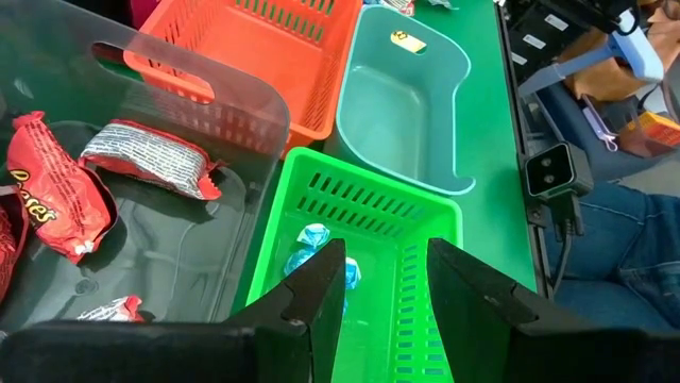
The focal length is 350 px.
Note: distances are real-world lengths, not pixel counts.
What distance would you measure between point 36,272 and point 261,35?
0.733ft

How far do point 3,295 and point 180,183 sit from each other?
88 millimetres

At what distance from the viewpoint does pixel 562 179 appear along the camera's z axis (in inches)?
11.74

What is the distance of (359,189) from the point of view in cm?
20.9

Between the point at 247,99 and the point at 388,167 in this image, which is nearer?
the point at 247,99

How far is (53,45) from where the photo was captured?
155 mm

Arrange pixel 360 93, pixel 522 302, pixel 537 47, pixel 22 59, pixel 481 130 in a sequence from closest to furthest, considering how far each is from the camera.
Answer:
pixel 522 302 < pixel 22 59 < pixel 360 93 < pixel 481 130 < pixel 537 47

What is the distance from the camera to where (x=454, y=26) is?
16.49 inches

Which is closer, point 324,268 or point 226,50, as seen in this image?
point 324,268

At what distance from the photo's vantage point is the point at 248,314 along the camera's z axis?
0.061 m

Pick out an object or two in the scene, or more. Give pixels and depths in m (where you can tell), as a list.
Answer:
- green bin (426, 213): 0.220 m
- clear tray (202, 106)
- orange bin (266, 53): 0.279 m
- teal bin (404, 106): 0.316 m

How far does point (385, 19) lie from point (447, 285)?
25.0 centimetres

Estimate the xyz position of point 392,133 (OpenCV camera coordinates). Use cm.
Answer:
(4.3, -5.3, 29.7)

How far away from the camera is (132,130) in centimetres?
18.8

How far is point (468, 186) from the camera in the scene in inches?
8.82

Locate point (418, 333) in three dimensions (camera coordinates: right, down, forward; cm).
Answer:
(4.5, 8.2, 20.4)

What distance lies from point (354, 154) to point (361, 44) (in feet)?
0.462

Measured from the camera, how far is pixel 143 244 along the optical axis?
190 mm
